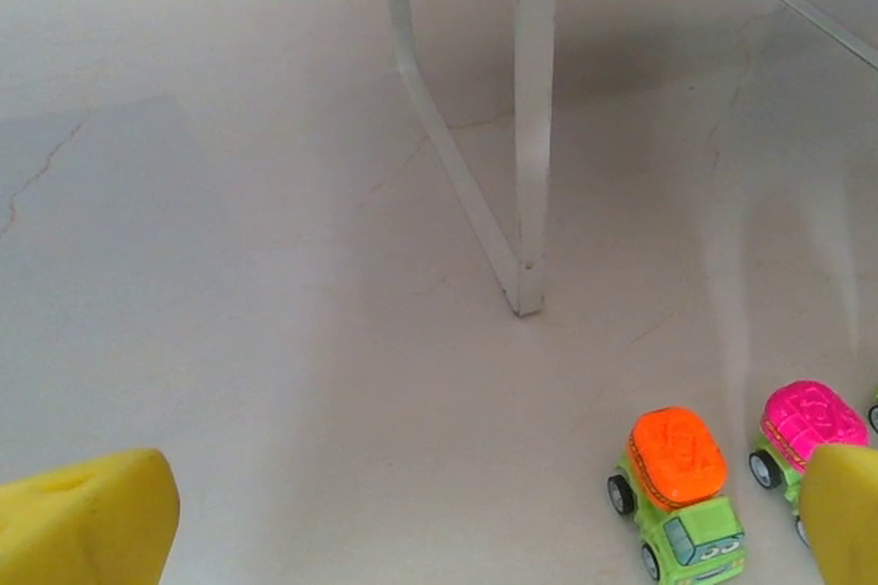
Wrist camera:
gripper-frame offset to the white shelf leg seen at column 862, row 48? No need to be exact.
Right: 25cm, up: 1cm and forward: 35cm.

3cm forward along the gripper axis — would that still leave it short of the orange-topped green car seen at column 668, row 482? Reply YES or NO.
YES.

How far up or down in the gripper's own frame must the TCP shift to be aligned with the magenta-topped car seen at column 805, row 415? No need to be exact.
Down: 7cm.

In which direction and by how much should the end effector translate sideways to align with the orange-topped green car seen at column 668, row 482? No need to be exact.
Right: 6cm.

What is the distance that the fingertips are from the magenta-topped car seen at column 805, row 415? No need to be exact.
Approx. 15cm.

